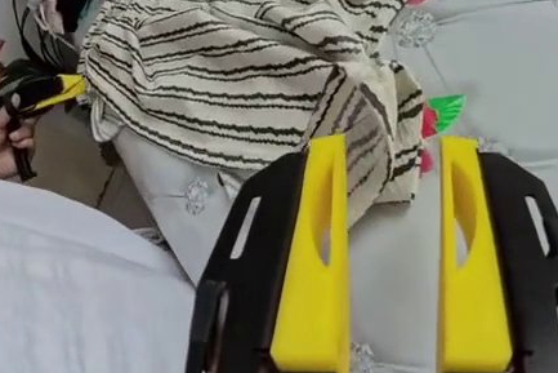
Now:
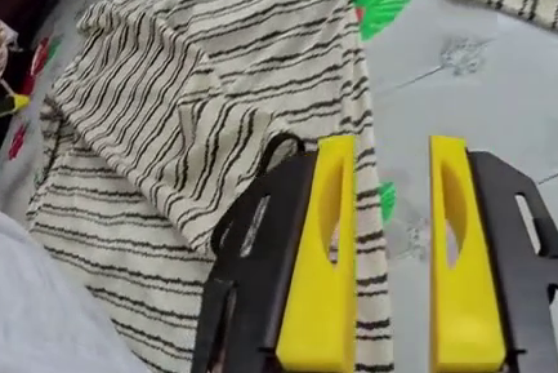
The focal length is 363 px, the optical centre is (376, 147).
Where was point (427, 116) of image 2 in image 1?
[517, 45]
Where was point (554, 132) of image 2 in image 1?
out of view
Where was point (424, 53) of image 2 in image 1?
out of view
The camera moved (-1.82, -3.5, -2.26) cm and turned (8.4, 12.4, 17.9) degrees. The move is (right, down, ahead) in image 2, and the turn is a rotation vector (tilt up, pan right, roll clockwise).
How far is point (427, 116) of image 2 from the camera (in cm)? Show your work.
Match in image 1: (517, 45)
Lens distortion: too large to triangulate
Depth by eye ≈ 32.7 cm
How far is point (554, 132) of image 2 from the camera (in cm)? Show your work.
Match in image 1: out of view, so can't triangulate
Depth by eye ≈ 28.7 cm
